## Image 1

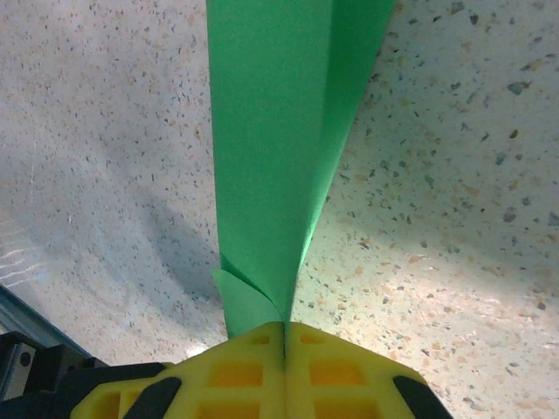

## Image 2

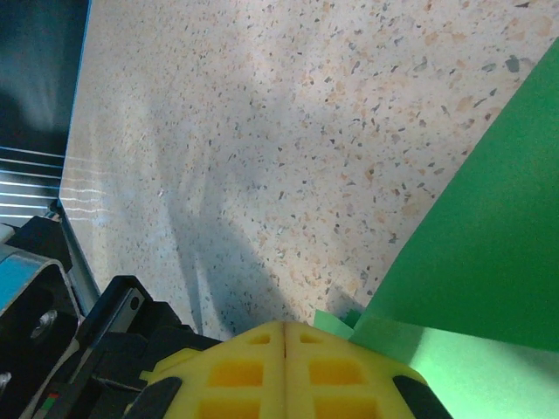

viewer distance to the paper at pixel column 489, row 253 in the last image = 0.054m
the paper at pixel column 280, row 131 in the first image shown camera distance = 0.126m
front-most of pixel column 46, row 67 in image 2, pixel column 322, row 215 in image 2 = Pixel column 322, row 215 in image 2
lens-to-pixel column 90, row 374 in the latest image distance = 0.125m
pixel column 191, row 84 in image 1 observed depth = 0.155m
